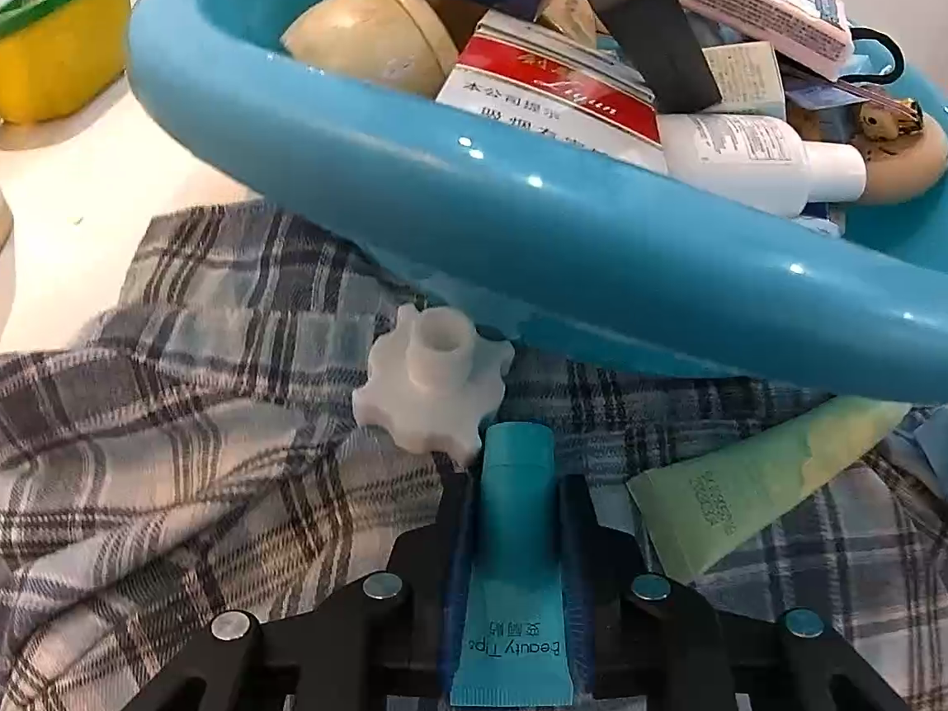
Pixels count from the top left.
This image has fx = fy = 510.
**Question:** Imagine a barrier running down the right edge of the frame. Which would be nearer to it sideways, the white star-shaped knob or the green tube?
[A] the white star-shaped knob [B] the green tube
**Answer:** [B] the green tube

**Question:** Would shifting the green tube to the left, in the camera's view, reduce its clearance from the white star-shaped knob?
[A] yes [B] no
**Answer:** [A] yes

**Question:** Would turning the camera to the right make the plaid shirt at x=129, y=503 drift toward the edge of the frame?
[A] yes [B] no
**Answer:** [A] yes

